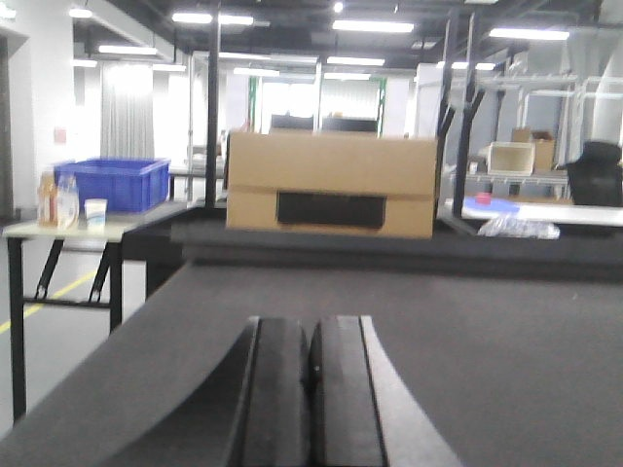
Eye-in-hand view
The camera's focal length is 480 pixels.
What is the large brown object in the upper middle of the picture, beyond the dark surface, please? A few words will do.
A cardboard box
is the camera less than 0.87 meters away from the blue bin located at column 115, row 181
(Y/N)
N
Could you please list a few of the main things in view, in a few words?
Cardboard box, plastic bin, bottles, cup, tables, ceiling lights
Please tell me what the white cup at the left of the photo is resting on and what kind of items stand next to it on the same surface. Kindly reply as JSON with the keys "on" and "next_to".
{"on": "table", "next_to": "bottles"}
